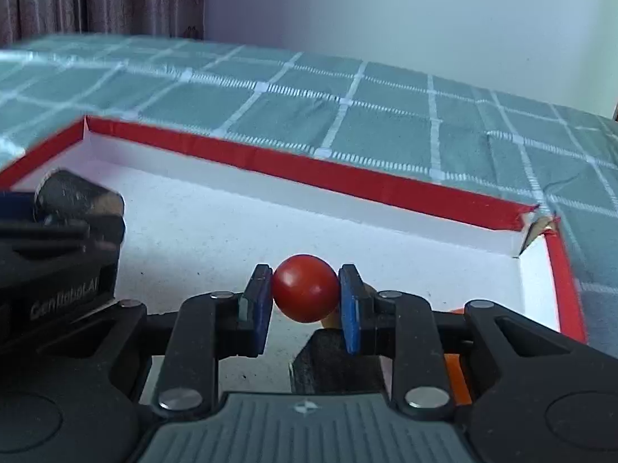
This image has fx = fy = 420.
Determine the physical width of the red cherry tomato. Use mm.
21 millimetres

